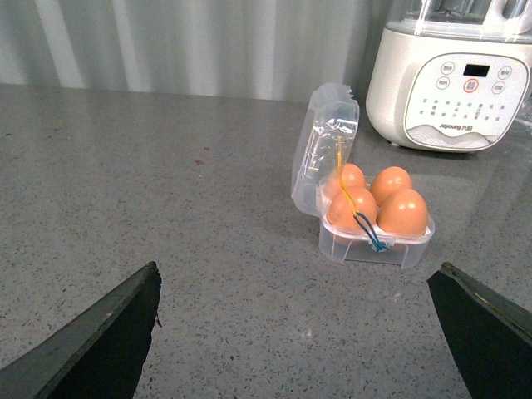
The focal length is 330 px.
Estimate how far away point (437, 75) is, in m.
0.437
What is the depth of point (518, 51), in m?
0.418
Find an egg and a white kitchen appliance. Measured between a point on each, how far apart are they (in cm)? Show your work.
Egg: at (403, 215), depth: about 27.5 cm
White kitchen appliance: at (450, 85), depth: about 44.2 cm
Offset in the image plane: about 21.6 cm
Depth offset = 44.2 - 27.5 = 16.7 cm
Distance = sqrt(offset in the image plane^2 + depth offset^2) = sqrt(21.6^2 + 16.7^2) = 27.3 cm
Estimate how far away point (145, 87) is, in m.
0.757
